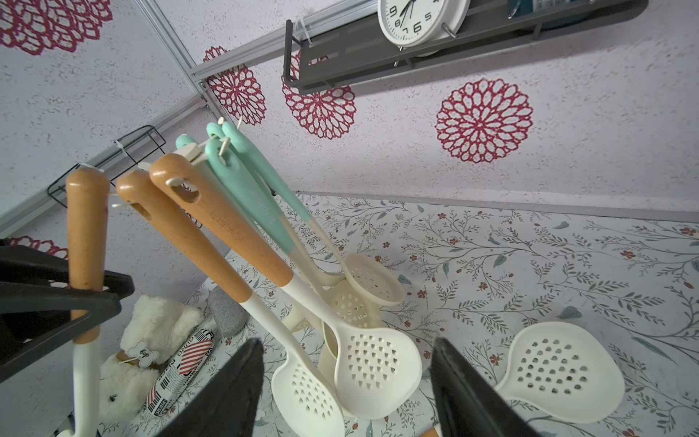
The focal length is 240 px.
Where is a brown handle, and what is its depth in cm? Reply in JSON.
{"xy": [86, 182], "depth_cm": 15.2}
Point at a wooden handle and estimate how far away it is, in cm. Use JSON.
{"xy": [205, 204], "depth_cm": 15.6}
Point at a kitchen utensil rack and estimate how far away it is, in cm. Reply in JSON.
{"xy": [353, 55], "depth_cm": 42.9}
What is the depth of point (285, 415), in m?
0.327
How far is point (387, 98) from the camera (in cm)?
54.2
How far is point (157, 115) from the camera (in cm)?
67.6
